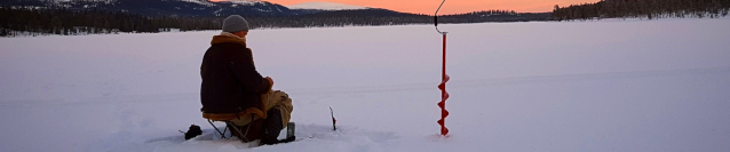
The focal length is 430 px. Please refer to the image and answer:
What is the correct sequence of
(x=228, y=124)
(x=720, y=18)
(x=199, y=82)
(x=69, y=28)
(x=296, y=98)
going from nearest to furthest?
1. (x=228, y=124)
2. (x=296, y=98)
3. (x=199, y=82)
4. (x=720, y=18)
5. (x=69, y=28)

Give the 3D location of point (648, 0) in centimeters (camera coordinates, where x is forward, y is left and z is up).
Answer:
(5056, -3309, 882)

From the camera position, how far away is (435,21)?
3.80 meters

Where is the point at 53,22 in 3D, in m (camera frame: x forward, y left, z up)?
(61.16, 44.07, 7.60)

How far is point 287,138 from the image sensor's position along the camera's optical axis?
376cm

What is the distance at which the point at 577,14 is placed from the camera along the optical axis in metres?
68.7

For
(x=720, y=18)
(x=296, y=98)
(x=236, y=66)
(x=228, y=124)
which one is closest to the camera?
(x=236, y=66)

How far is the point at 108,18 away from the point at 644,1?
260ft

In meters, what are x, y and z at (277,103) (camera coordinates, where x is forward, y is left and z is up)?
(3.85, 0.78, -0.24)

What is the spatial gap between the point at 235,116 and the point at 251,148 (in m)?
0.31

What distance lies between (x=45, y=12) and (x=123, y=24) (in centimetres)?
1166

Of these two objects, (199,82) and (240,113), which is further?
(199,82)

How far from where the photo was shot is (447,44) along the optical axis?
18.5 meters

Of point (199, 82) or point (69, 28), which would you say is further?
point (69, 28)

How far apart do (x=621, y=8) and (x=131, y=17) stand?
78.1 metres

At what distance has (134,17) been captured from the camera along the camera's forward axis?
258 ft

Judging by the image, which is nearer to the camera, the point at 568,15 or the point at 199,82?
the point at 199,82

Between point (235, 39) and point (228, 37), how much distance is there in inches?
2.0

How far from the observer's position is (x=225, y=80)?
3.29 metres

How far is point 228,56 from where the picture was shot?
10.6 feet

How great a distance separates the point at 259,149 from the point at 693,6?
4681 cm

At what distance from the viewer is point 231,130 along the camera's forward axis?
3.91 meters

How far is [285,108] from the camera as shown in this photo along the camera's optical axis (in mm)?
3898
